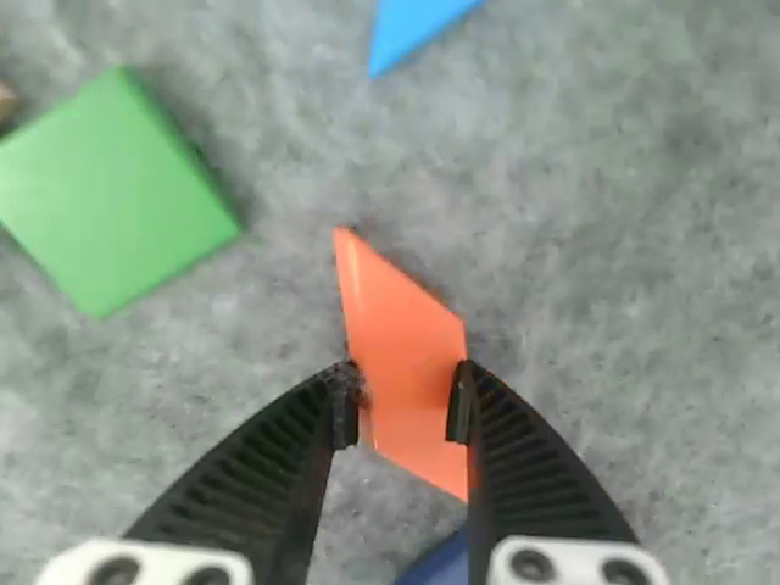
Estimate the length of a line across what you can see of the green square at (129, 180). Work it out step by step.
Real size ≈ 3.7 cm
Edges: (25, 249), (189, 142)
Size in the image = √((189 − 25)² + (249 − 142)²) = 196 px
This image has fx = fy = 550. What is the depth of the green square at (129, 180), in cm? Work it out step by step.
Depth = focal length × real size ÷ size in the image = 550 × 3.7 ÷ 196 = 10.4 cm
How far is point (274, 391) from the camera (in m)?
0.128
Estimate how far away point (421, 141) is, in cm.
11.5
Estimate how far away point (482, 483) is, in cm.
9.1
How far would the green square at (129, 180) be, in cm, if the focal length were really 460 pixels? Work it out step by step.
Depth = focal length × real size ÷ size in the image = 460 × 3.7 ÷ 196 = 8.7 cm
